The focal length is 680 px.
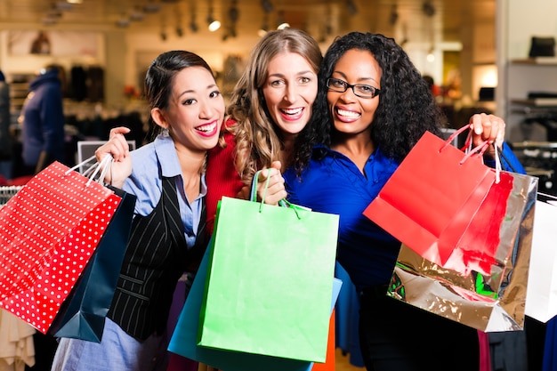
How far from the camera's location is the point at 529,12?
6.00 meters

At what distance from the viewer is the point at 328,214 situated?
5.32ft

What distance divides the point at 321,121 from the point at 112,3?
29.8 feet

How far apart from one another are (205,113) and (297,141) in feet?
1.17

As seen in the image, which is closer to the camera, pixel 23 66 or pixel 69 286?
pixel 69 286

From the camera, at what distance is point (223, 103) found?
2021 millimetres

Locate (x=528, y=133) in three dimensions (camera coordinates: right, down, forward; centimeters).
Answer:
(202, -42, 549)

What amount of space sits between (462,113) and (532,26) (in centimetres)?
294

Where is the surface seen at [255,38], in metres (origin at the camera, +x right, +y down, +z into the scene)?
(-0.51, -3.30, 15.28)

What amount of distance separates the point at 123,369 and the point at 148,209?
1.54ft

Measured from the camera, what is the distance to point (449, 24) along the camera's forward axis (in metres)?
13.4

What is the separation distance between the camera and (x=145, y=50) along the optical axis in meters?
14.7

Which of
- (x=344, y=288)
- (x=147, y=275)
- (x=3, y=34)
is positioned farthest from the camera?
(x=3, y=34)

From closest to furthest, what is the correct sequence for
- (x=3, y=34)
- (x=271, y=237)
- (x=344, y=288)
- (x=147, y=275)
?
(x=271, y=237), (x=147, y=275), (x=344, y=288), (x=3, y=34)

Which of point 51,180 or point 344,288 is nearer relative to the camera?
point 51,180

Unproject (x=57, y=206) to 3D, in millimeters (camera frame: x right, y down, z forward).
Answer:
(-552, 53, 1697)

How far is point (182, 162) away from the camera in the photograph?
6.63 feet

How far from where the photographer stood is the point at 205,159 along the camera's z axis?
2123 mm

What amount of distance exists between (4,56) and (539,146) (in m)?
11.6

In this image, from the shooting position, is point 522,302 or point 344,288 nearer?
point 522,302

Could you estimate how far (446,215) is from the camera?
5.36 ft

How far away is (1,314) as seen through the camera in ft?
8.75

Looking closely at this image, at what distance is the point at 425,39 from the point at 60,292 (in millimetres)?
15358
